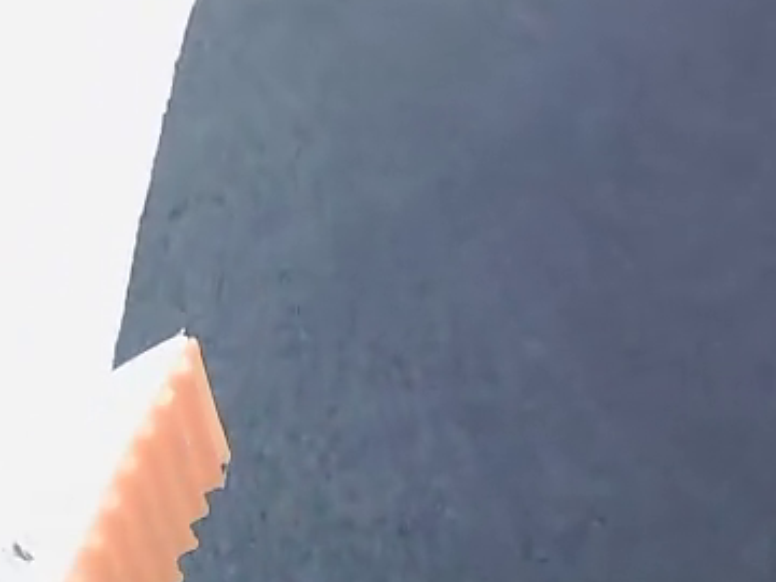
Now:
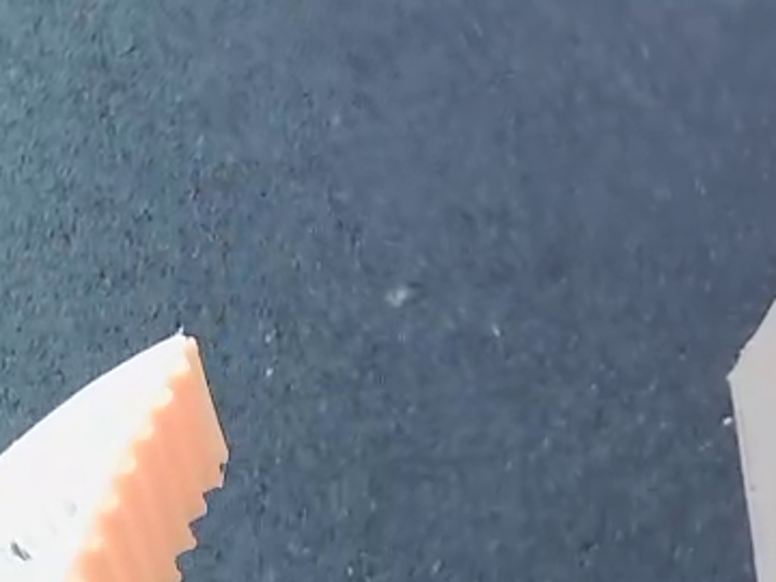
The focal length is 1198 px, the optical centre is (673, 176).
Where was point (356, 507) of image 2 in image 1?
out of view
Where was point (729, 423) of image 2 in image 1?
out of view
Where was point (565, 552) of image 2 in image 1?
out of view
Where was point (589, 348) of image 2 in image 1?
out of view
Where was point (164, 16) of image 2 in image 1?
[646, 199]
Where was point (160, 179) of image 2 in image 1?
[661, 298]
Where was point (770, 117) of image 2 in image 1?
out of view
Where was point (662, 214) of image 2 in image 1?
out of view
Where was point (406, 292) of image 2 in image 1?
out of view
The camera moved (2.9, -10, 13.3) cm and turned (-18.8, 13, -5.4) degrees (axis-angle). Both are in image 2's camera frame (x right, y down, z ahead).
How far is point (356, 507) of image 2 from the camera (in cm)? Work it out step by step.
Same point in image 1: out of view, so can't triangulate
Depth by eye: about 24.6 cm
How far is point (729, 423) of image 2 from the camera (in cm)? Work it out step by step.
Same point in image 1: out of view, so can't triangulate
Depth by eye: about 26.3 cm
